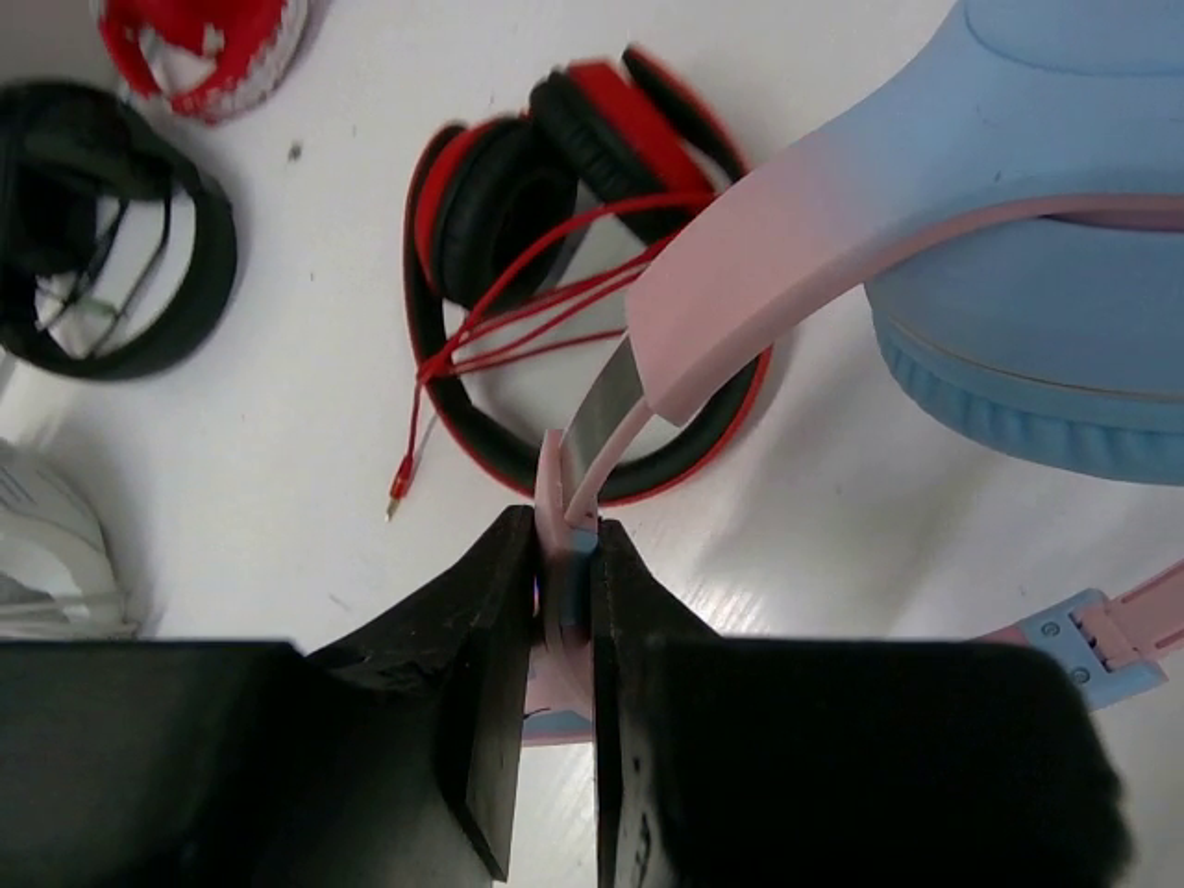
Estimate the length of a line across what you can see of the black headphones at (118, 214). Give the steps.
True size ≈ 16.3 cm
Opposite edges: (118, 100), (118, 378)
Apparent size = 378 - 100 = 278 px
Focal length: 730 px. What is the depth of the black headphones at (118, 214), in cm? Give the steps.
Distance = focal length × true size / apparent size = 730 × 16.3 / 278 = 42.8 cm
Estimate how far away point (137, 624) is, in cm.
43.6
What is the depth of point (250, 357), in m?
0.42
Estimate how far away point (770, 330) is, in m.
0.09
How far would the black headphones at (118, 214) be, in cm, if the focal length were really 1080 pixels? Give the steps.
Distance = focal length × true size / apparent size = 1080 × 16.3 / 278 = 63.3 cm
